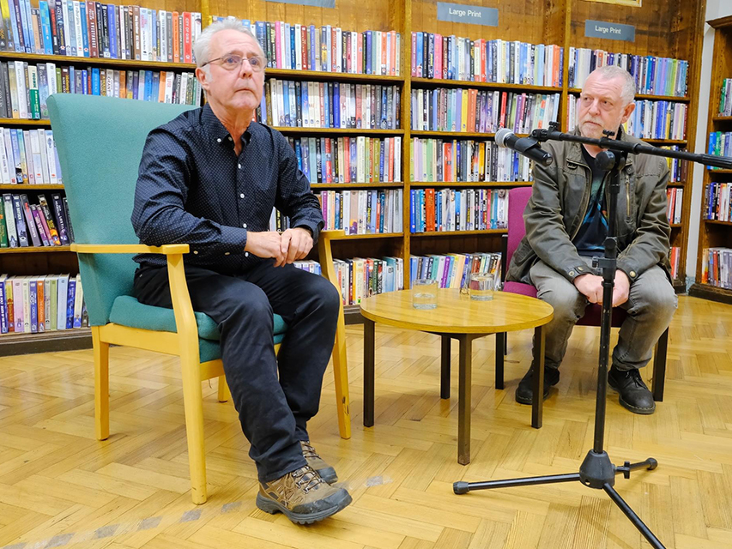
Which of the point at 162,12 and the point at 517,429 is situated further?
the point at 162,12

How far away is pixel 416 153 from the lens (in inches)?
138

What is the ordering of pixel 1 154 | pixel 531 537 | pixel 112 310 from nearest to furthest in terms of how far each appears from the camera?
pixel 531 537, pixel 112 310, pixel 1 154

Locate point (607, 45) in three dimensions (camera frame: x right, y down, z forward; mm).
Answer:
(1562, -1486, 4088)

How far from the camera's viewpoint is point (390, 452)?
1.82 metres

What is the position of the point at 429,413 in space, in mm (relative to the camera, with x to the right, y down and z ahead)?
(214, 466, 2132)

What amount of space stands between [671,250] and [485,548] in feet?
11.3

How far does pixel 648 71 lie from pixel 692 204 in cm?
93

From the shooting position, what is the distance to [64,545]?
135 cm

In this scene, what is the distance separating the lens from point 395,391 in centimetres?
235

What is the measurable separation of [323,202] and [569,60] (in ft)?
5.63

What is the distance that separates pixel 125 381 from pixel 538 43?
3.07m

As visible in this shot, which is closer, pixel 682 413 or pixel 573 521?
pixel 573 521

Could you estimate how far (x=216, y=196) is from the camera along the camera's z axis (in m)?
1.77

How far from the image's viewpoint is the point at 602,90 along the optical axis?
2.11 metres

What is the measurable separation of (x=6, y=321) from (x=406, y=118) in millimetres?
2172

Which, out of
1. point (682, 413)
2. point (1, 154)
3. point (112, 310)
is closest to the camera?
point (112, 310)

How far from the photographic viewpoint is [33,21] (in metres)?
2.75

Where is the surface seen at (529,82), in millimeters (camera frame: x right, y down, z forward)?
(943, -1104, 3639)

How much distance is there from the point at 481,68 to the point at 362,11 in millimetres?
731

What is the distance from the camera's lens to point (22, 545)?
135 cm

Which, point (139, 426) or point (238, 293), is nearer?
point (238, 293)

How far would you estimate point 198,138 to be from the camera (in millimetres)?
1751
